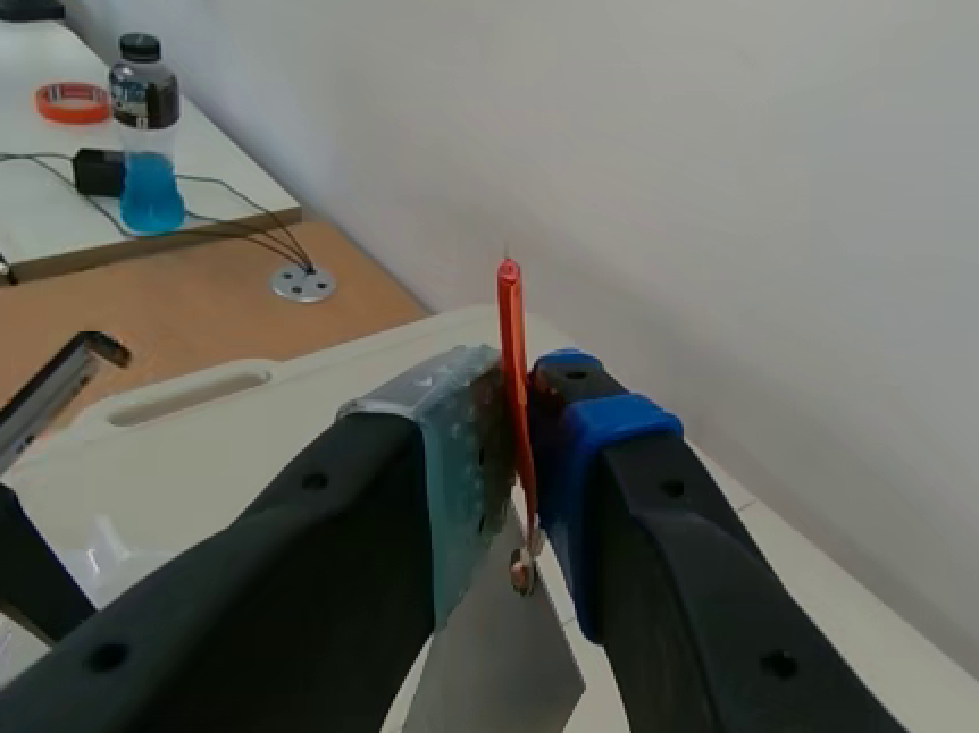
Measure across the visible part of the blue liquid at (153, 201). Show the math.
Physical size ≈ 9.4 cm
Edge pixels: (153, 153), (153, 234)
Size in the image = 234 - 153 = 81 px
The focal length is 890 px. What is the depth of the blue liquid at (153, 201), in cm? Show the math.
Distance from the camera = focal length × physical size / size in the image = 890 × 9.4 / 81 = 103.3 cm
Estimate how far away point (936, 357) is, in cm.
63.8
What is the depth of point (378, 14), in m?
0.95
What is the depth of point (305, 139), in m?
1.13
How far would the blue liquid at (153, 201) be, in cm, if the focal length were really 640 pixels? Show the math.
Distance from the camera = focal length × physical size / size in the image = 640 × 9.4 / 81 = 74.3 cm
